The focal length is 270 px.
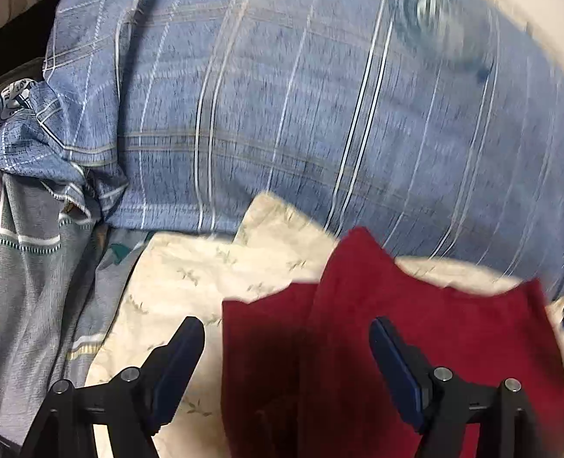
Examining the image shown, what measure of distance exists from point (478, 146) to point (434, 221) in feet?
0.371

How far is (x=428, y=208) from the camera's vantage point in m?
0.271

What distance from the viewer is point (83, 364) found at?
0.142 metres

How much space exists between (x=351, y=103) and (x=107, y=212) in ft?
0.960

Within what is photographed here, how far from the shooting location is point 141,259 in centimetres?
23.4

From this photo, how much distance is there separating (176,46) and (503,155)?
1.342 feet

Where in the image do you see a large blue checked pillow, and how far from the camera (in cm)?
(321, 109), 24.4 cm

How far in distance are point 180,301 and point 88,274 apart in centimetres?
9.8

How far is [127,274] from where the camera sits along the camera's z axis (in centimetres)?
21.4

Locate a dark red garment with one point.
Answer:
[433,327]

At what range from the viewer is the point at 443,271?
0.933 feet

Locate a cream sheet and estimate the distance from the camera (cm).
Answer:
[178,278], 22.3 cm

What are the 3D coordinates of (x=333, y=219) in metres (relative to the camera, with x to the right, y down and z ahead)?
(0.054, -0.010, 0.277)

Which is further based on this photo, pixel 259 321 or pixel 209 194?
pixel 209 194

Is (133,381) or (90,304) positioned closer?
(133,381)

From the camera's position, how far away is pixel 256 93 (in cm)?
23.7

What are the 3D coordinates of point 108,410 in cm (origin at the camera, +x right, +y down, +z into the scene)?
(-5.0, 5.0, 5.0)

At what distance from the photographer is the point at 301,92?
238 mm

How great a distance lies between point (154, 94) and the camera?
23.7cm

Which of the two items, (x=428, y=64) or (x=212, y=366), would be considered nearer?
(x=212, y=366)
